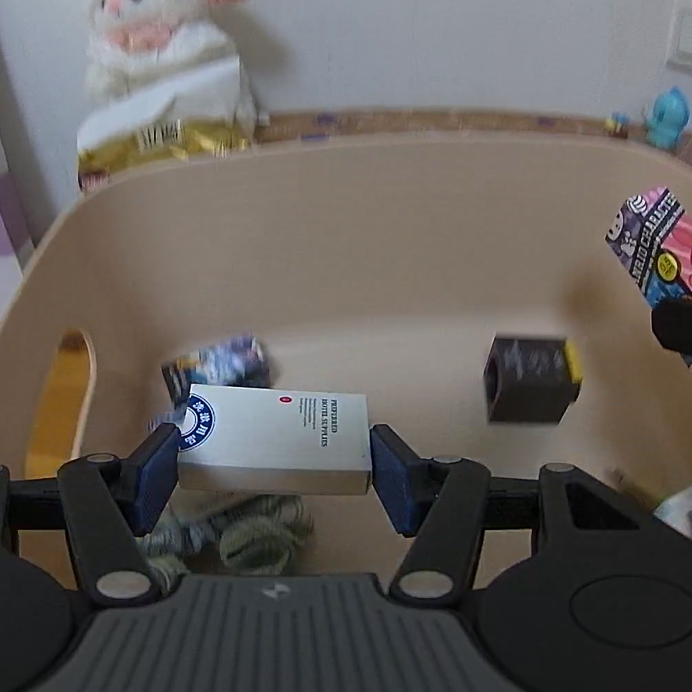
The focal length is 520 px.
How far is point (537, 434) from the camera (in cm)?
22.9
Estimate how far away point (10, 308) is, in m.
0.154
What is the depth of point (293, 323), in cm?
27.3
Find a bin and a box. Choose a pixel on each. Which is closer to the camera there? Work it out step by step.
Bin: pixel (414, 220), depth ~ 23.4 cm
Box: pixel (276, 438), depth ~ 15.0 cm
Compare the depths: 15.0 < 23.4
Closer: box
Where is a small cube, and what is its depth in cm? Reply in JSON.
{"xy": [531, 379], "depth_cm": 21.5}
